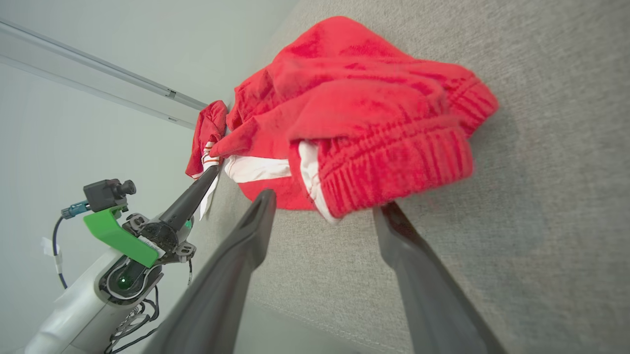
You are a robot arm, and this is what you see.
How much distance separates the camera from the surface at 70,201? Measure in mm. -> Around 747 millimeters
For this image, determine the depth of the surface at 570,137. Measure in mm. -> Around 85 millimeters
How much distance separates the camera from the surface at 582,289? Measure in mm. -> Around 78 millimeters
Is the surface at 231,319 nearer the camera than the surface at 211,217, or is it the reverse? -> The surface at 231,319
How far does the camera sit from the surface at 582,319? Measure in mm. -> Around 77 millimeters
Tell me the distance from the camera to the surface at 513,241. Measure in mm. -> Around 95 millimeters
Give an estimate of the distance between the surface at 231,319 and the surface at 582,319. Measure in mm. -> Around 115 millimeters
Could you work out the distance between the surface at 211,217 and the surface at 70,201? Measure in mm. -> Around 669 millimeters
